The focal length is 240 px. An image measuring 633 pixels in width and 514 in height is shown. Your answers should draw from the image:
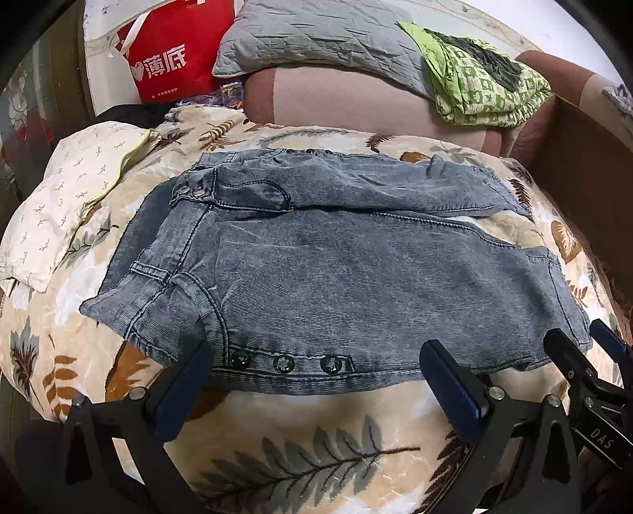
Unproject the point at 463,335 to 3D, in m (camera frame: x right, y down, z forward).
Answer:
(0.128, 0.055, 0.177)

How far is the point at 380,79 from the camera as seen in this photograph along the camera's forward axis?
0.47m

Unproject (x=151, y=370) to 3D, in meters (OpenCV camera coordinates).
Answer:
(-0.132, 0.079, 0.151)

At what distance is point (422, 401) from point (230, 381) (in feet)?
0.47

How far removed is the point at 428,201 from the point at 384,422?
0.816ft

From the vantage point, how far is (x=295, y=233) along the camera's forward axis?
0.800ft

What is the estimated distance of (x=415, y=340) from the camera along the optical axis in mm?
176

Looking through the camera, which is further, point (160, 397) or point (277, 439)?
point (277, 439)

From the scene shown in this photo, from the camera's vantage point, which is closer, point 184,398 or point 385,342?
point 184,398

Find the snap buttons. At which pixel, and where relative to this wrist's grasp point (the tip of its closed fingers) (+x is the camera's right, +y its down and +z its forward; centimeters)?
(285, 363), offset (-2.0, 2.8, 2.5)

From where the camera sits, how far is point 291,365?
15.5 cm

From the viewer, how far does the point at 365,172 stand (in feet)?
1.15

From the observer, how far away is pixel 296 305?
0.625ft

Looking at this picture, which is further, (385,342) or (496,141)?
(496,141)

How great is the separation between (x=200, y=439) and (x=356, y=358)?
5.07 inches

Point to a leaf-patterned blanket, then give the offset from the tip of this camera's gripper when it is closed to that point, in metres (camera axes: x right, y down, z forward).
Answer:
[300,442], offset (-0.010, 0.082, 0.006)

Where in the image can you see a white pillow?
(67, 198)

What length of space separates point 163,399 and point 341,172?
307 millimetres

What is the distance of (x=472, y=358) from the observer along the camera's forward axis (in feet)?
0.53

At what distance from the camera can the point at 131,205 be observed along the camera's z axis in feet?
0.79
